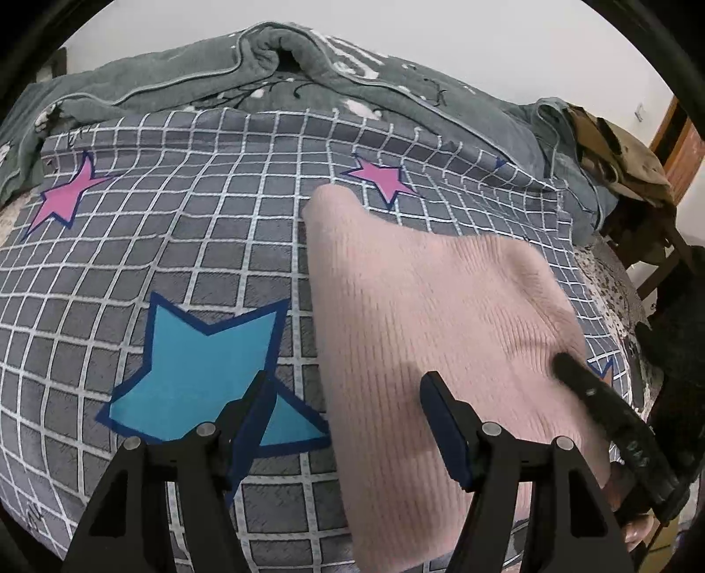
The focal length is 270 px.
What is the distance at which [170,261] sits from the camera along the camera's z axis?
19.8 centimetres

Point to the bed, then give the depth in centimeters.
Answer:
[220, 247], 22.1 centimeters

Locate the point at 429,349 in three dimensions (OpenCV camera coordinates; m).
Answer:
(0.043, 0.023, 0.137)

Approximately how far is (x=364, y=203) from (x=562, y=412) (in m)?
0.297

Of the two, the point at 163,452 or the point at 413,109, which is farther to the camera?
the point at 413,109

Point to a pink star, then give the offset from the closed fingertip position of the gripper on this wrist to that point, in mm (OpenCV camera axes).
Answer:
(383,178), offset (51, -216, 223)

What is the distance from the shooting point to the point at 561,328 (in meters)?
0.158

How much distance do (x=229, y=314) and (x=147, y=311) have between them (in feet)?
0.225

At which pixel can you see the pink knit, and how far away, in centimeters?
[440,352], 13.8 centimeters

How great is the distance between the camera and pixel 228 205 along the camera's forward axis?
256 mm

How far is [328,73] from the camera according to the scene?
311 millimetres

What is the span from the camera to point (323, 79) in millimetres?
315

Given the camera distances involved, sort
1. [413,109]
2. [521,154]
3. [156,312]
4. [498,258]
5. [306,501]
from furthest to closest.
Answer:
1. [521,154]
2. [413,109]
3. [498,258]
4. [156,312]
5. [306,501]

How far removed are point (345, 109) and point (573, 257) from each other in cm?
51.3

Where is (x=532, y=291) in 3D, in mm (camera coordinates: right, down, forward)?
(147, -11, 180)

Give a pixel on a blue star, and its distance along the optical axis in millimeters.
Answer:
(198, 370), 155 millimeters

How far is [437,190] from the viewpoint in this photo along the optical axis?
38.1 centimetres

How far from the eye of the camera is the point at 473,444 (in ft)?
0.223

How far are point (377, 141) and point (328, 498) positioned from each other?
1.442ft

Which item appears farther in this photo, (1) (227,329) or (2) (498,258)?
(2) (498,258)

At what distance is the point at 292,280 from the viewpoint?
0.717 ft

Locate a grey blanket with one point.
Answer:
[264,75]
